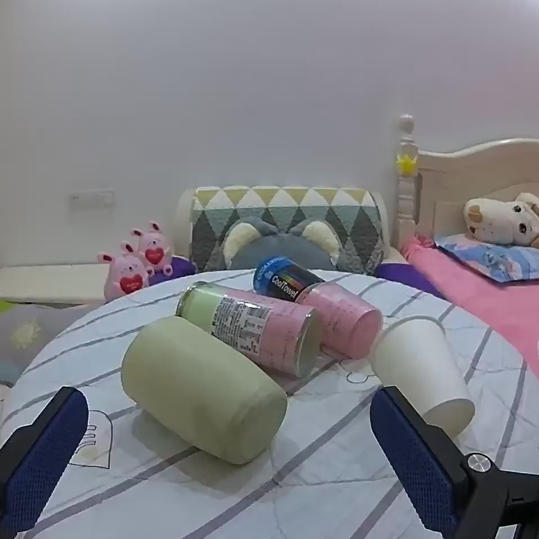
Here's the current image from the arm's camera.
**Asked to hand over the left-hand one of the two as seen in the picture, which would you give, the green towel roll or the white paper cup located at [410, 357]?**
the green towel roll

**Tapping the white paper cup on its left edge sends it which way, away from the centre or toward the centre of the image?**
away from the centre

